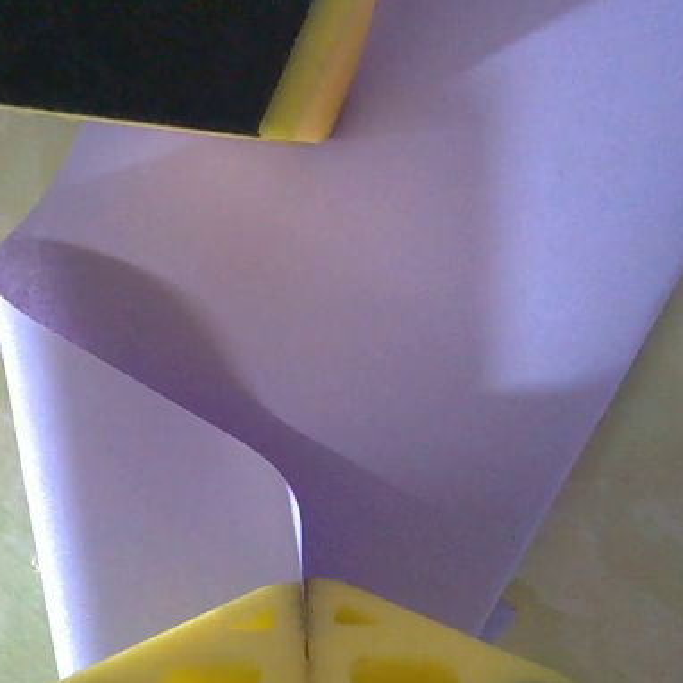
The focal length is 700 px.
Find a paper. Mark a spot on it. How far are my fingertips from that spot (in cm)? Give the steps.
Where the fingertips would meet: pixel (304, 615), depth ≈ 9.3 cm
Paper: pixel (390, 319), depth ≈ 10.6 cm
Ahead = object depth - fingertip depth = 10.6 - 9.3 = 1.3 cm
Right of the fingertips ≈ 1.3 cm
Down from the fingertips ≈ -4.0 cm
Straight-line distance = √(ahead² + right² + down²) = √(1.3² + 1.3² + (-4.0)²) = 4.4 cm
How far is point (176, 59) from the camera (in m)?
0.066
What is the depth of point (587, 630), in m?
0.097
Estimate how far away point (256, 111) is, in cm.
7.4
